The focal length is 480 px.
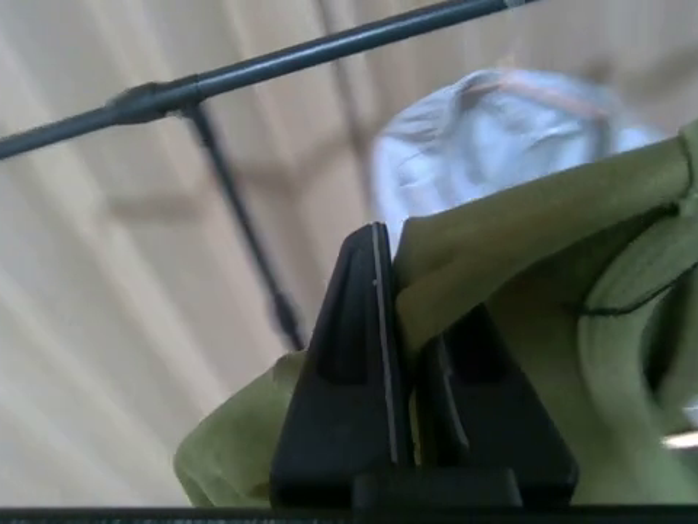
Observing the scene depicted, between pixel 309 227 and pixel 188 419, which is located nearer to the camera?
pixel 309 227

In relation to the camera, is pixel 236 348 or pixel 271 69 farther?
pixel 236 348

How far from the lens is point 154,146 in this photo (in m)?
0.770

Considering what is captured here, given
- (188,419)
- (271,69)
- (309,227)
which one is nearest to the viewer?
(271,69)

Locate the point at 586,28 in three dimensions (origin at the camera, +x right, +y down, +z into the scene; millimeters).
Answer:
(366, -358, 715)

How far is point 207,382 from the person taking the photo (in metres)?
1.050

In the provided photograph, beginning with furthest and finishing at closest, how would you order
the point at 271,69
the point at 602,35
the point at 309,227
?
the point at 309,227
the point at 602,35
the point at 271,69

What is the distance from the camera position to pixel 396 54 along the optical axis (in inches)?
28.09

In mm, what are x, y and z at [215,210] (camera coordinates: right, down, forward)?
(-236, -94, 863)

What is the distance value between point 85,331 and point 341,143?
2.109 ft

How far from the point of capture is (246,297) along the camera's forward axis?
98.0 centimetres

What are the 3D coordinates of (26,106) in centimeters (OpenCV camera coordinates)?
(-46.6, -22.5, 69.8)

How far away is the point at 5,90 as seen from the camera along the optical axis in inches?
27.19

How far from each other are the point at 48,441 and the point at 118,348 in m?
0.375

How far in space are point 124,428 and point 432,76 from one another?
1038mm

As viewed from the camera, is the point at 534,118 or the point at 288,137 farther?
the point at 288,137

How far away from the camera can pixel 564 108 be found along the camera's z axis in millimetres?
475

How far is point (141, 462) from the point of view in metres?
1.227

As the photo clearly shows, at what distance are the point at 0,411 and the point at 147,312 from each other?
462 mm

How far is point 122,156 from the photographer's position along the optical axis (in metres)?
0.757

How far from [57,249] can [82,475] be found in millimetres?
710

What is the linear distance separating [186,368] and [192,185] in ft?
1.456

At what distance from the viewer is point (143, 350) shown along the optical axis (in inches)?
40.44
